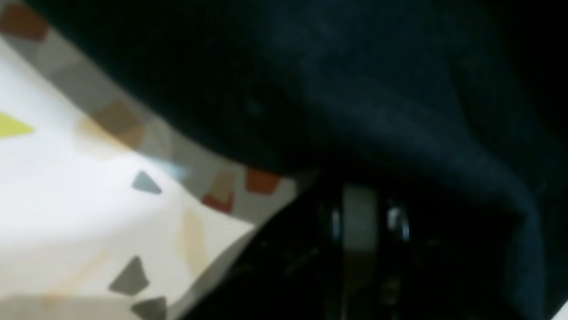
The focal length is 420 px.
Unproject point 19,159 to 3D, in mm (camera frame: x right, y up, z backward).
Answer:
(-51, -1, -93)

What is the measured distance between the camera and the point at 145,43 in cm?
9.7

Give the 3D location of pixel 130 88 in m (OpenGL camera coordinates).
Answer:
(-0.031, 0.015, -0.098)

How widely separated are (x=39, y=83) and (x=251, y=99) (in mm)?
41

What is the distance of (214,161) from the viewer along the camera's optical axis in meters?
0.103

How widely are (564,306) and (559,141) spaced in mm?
61

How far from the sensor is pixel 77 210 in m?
0.095

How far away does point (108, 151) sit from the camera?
98 mm

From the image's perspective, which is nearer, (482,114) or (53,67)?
(53,67)

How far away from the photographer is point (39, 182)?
0.307 ft

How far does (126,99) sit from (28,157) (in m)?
0.022

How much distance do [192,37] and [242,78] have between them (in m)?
0.013

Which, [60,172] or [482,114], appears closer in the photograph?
[60,172]

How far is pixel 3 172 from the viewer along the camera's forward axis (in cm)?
9.2

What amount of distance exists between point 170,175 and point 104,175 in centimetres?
1.3

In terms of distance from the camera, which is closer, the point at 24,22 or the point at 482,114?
the point at 24,22

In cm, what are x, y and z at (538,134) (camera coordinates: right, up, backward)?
(9.0, 1.0, -13.9)

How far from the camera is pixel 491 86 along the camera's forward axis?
13.3 centimetres

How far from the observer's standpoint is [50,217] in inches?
3.69

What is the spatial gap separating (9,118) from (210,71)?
39 mm

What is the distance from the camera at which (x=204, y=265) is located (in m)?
0.102
